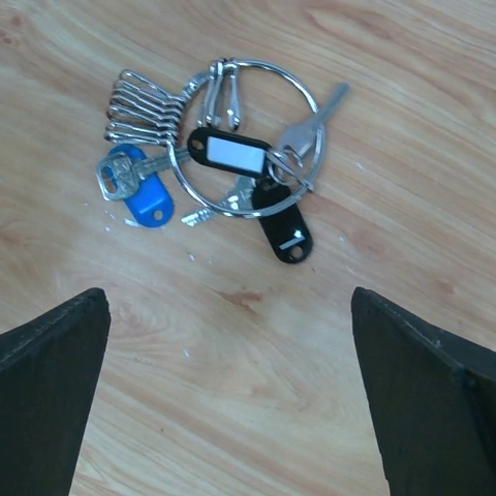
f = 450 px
Work out how far the silver key at (237, 200) is from the camera's viewpoint. [mm] Digits only.
241

lateral delta fingertips to the silver key at (237, 200)
[mm] Digits only. Count right as positive.
+9

